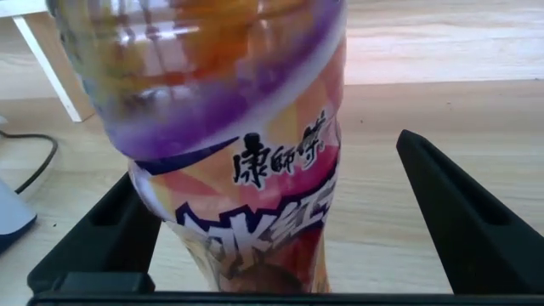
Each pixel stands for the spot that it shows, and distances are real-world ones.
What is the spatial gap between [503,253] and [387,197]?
0.129 meters

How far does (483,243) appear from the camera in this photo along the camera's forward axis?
0.072 metres

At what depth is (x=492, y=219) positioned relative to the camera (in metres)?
0.078

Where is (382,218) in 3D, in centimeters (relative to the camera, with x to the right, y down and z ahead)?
(7.2, 4.2, 18.0)

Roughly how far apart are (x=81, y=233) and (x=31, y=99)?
0.615 m

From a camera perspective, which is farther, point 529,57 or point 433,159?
point 529,57

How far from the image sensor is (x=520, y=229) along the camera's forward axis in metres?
0.072

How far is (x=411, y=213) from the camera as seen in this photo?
0.181m

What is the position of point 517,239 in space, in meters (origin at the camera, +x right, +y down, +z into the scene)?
(0.062, 0.022, 0.070)

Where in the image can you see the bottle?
(246, 170)

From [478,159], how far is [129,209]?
0.255 metres

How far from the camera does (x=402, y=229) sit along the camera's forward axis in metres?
0.171

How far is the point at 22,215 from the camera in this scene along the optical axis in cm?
23.0

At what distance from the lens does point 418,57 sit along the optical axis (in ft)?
1.087

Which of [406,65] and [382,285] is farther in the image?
[406,65]

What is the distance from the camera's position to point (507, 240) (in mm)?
70

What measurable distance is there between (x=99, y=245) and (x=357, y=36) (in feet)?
1.129

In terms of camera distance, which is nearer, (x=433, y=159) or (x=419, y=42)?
(x=433, y=159)
